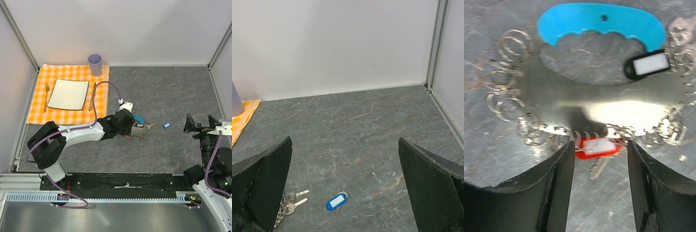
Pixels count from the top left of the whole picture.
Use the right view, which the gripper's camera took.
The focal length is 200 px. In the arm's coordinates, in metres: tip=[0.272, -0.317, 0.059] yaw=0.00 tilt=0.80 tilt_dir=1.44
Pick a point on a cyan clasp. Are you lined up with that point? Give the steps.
Cyan clasp: at (600, 22)
Spot straight below the gripper: (594, 136)
Error right in the picture ~ 0.005 m
Error up in the picture ~ 0.105 m
Picture right, in the arm's axes = (cos(yaw), sin(yaw)) = (cos(0.00), sin(0.00)) = (1.000, 0.000)
Picture up, in the arm's axes = (-sin(yaw), cos(yaw)) = (0.000, 1.000)
Move = error right * picture right + error up * picture up = 0.005 * (1.000, 0.000) + 0.105 * (0.000, 1.000) = (0.005, 0.105) m
New position = tip + move = (0.272, -0.317) + (0.005, 0.105) = (0.277, -0.212) m
Length of the move = sqrt(0.005**2 + 0.105**2) = 0.105 m
Lined up (within 0.02 m)? 0.105 >= 0.02, so no
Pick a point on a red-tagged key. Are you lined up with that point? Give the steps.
Red-tagged key: at (597, 147)
Spot straight below the gripper: (594, 136)
Error right in the picture ~ 0.003 m
Error up in the picture ~ -0.012 m
Picture right, in the arm's axes = (cos(yaw), sin(yaw)) = (cos(0.00), sin(0.00)) = (1.000, 0.000)
Picture up, in the arm's axes = (-sin(yaw), cos(yaw)) = (0.000, 1.000)
Move = error right * picture right + error up * picture up = 0.003 * (1.000, 0.000) + (-0.012) * (0.000, 1.000) = (0.003, -0.012) m
New position = tip + move = (0.272, -0.317) + (0.003, -0.012) = (0.275, -0.329) m
Length of the move = sqrt(0.003**2 + (-0.012)**2) = 0.012 m
Lined up (within 0.02 m)? 0.012 < 0.02, so yes
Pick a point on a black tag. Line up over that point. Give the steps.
Black tag: at (646, 65)
Spot straight below the gripper: (594, 136)
Error right in the picture ~ 0.051 m
Error up in the picture ~ 0.069 m
Picture right, in the arm's axes = (cos(yaw), sin(yaw)) = (cos(0.00), sin(0.00)) = (1.000, 0.000)
Picture up, in the arm's axes = (-sin(yaw), cos(yaw)) = (0.000, 1.000)
Move = error right * picture right + error up * picture up = 0.051 * (1.000, 0.000) + 0.069 * (0.000, 1.000) = (0.051, 0.069) m
New position = tip + move = (0.272, -0.317) + (0.051, 0.069) = (0.323, -0.248) m
Length of the move = sqrt(0.051**2 + 0.069**2) = 0.086 m
Lined up before moving (within 0.02 m)? 0.086 >= 0.02, so no
